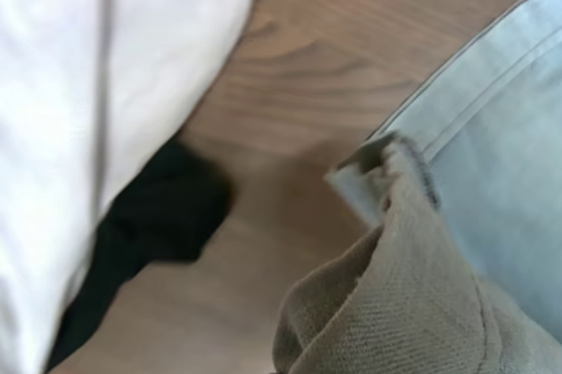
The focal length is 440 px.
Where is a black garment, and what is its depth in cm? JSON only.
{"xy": [161, 221], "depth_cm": 27.5}
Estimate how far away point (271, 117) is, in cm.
28.4
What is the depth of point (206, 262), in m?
0.303
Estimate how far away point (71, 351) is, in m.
0.312
